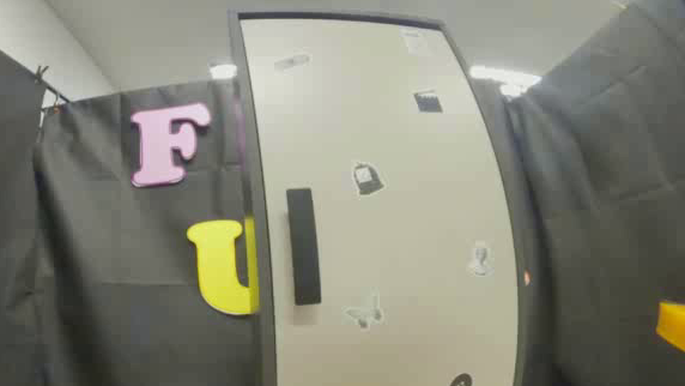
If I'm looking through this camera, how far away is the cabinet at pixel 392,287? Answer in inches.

19.5

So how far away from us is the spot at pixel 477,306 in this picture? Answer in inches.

20.7

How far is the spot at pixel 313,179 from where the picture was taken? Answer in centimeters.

51.1

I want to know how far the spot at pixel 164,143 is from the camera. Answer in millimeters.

1270

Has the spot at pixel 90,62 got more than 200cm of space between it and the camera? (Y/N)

Y

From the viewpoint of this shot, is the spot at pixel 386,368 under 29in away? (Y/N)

Y

